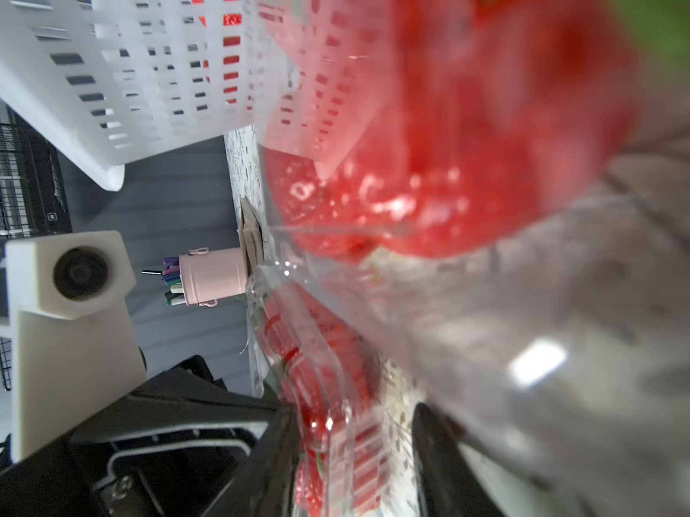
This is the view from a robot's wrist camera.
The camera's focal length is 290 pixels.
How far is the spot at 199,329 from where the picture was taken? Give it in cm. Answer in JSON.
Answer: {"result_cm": 69.0}
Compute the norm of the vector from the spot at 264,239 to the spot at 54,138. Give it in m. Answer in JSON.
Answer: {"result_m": 0.229}
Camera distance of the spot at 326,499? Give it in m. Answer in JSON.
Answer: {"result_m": 0.101}
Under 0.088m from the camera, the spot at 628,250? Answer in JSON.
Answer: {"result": true}
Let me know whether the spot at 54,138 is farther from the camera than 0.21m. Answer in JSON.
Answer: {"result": false}
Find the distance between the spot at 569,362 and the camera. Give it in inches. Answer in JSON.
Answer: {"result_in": 2.0}
